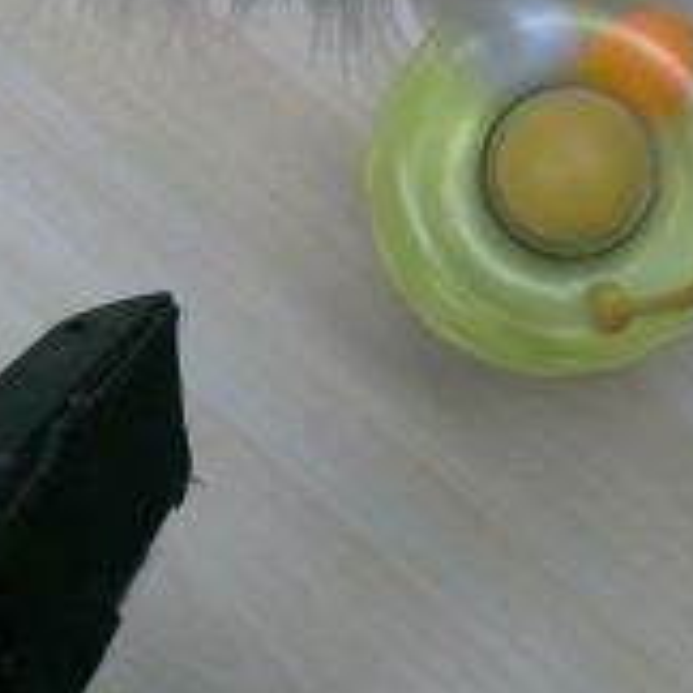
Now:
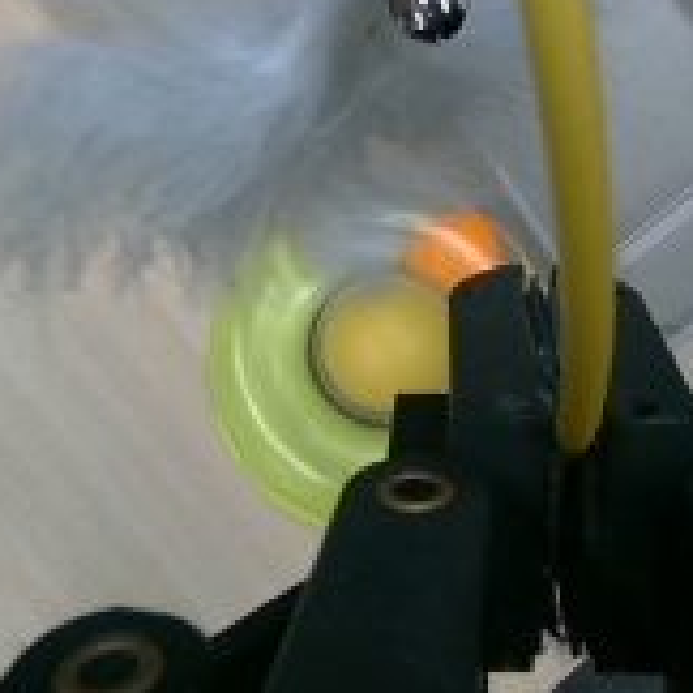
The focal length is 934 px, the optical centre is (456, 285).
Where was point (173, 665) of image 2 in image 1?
on the gripper
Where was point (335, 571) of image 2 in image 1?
on the gripper
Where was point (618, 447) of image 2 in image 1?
on the gripper
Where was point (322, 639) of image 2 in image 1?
on the gripper
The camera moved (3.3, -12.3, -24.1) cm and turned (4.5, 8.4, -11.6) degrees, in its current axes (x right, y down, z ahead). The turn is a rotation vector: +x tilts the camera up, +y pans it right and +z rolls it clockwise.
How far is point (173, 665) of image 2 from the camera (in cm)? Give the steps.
Match in image 1: it moves with the camera, so can't triangulate
Estimated depth ≈ 5.8 cm
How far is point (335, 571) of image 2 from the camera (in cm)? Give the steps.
Match in image 1: it moves with the camera, so can't triangulate
Estimated depth ≈ 6.5 cm
